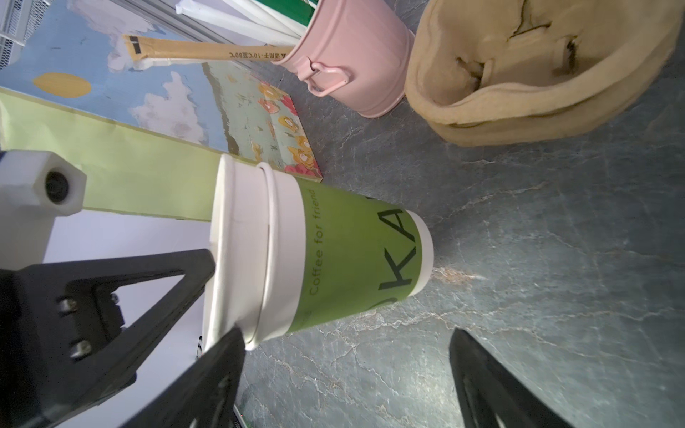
When you look at this picture and think about how far things are from the camera, which would you say is nearer, the green cup near (x=356, y=259) or the surface at (x=129, y=48)?
the green cup near (x=356, y=259)
How far is the green cup near (x=356, y=259) away from the surface at (x=508, y=374) (metres)?
around 0.070 metres
What's the depth to the surface at (x=404, y=145) (metres)?
around 0.237 metres
